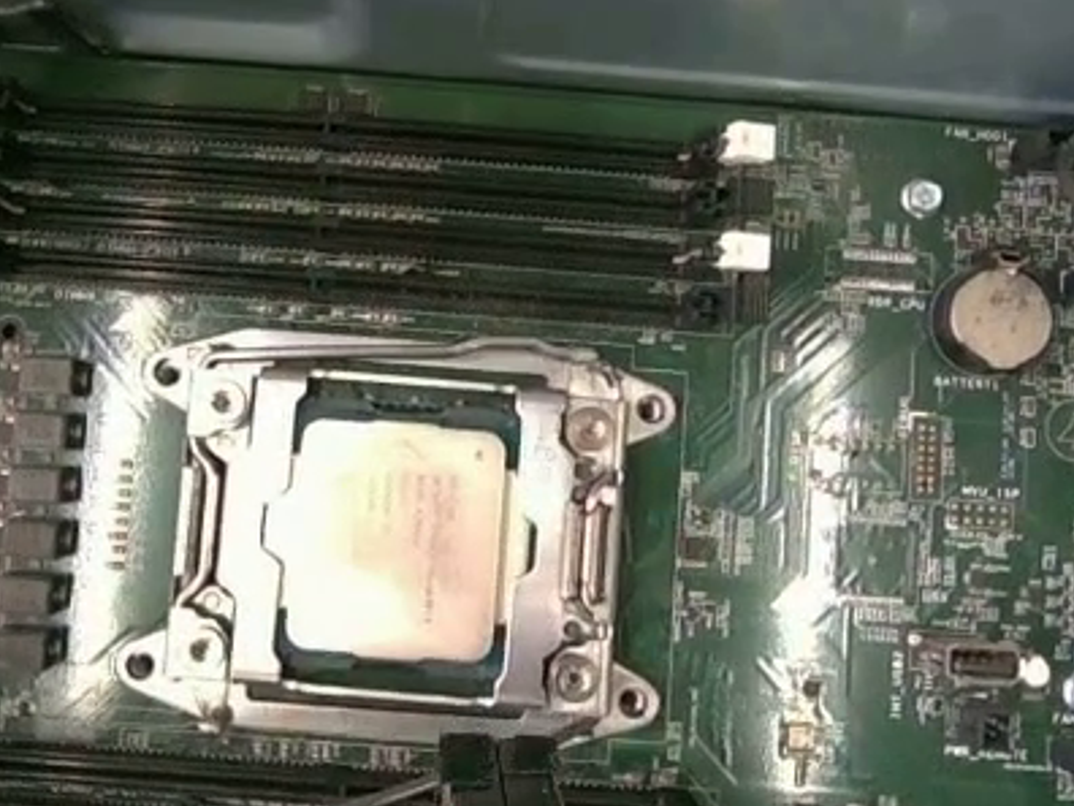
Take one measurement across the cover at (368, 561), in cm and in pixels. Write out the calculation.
True size ~ 7.5 cm
Edges: (359, 739), (381, 341)
Apparent size = sqrt((381 - 359)**2 + (739 - 341)**2) = 399 px
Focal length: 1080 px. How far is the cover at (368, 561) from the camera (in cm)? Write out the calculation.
Depth = focal length * true size / apparent size = 1080 * 7.5 / 399 = 20.3 cm
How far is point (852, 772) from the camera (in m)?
0.20
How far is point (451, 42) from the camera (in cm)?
20.0
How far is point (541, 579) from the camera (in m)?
0.20
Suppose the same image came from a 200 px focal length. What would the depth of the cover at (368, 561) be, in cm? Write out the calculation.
Depth = focal length * true size / apparent size = 200 * 7.5 / 399 = 3.8 cm
